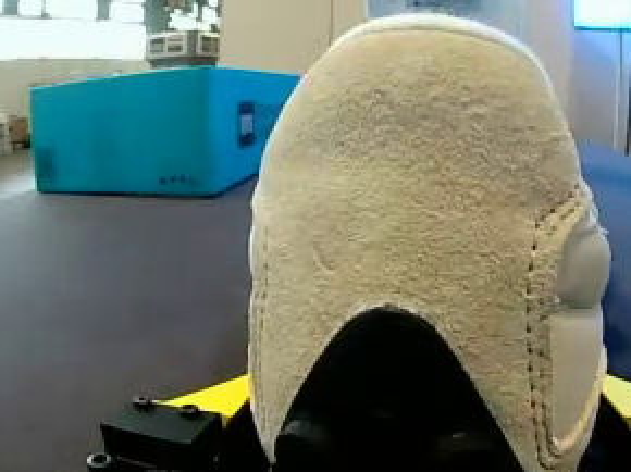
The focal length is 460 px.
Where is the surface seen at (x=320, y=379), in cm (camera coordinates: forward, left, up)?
(7.5, 0.0, -2.4)

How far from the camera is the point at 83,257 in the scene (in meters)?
0.33

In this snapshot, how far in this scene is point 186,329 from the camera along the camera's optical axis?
0.23 meters

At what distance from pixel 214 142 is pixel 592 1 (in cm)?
175.4

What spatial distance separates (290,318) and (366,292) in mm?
16

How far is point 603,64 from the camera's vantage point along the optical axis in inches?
69.74

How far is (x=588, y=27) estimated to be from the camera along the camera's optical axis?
1.49m

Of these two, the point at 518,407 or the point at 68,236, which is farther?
the point at 68,236

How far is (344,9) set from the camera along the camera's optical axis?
2.30 m

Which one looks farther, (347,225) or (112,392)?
(112,392)

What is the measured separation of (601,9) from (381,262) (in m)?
1.97

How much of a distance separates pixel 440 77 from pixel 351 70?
0.02 m

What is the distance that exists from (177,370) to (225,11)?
290.1 cm

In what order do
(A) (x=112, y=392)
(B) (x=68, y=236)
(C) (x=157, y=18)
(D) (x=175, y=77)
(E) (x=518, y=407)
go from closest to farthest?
(E) (x=518, y=407)
(A) (x=112, y=392)
(B) (x=68, y=236)
(D) (x=175, y=77)
(C) (x=157, y=18)

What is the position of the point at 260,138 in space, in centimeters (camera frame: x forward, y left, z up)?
(61.7, 7.9, 13.1)

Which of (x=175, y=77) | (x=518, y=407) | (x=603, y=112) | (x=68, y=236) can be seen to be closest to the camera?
(x=518, y=407)

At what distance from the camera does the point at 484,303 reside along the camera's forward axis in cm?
7.1

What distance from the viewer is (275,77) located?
659 millimetres

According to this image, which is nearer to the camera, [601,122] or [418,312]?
[418,312]

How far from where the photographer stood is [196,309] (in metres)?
0.25

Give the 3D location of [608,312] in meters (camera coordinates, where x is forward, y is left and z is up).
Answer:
(0.205, -0.152, -0.044)

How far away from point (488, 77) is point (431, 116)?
0.041 ft

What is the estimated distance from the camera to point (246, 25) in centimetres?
260.1
